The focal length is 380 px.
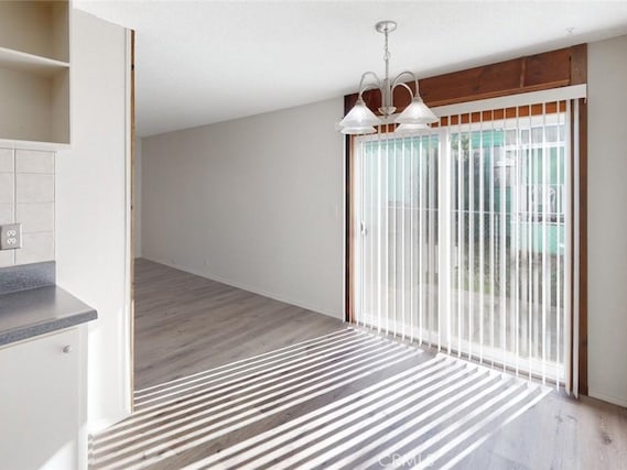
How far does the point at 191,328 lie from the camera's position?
398 centimetres

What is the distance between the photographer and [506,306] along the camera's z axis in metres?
2.96

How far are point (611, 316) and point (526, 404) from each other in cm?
83

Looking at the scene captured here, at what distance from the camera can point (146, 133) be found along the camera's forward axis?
701cm

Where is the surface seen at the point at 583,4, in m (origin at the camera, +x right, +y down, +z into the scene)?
(1.51, -1.29, 2.09)

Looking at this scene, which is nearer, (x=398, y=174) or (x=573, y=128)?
(x=573, y=128)

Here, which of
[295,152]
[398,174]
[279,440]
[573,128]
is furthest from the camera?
[295,152]

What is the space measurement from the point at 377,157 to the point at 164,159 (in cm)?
485

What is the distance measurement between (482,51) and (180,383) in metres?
3.34

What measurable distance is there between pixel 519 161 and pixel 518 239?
1.94 feet

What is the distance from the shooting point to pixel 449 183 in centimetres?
324

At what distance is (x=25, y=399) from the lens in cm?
144

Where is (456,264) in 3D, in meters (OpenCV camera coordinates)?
(1.24, 0.26, 3.24)

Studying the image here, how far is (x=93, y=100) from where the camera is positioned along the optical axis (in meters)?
2.21

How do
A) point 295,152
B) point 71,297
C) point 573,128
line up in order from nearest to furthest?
1. point 71,297
2. point 573,128
3. point 295,152

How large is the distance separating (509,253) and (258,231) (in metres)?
3.32

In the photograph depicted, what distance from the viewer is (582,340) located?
8.63ft

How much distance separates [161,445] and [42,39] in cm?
227

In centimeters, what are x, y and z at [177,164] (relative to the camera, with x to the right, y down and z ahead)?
(-244, -127, 679)

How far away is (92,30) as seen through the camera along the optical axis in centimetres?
218

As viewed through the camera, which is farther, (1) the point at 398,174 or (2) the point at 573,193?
(1) the point at 398,174

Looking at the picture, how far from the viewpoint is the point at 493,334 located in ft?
10.0

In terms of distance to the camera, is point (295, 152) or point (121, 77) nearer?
point (121, 77)
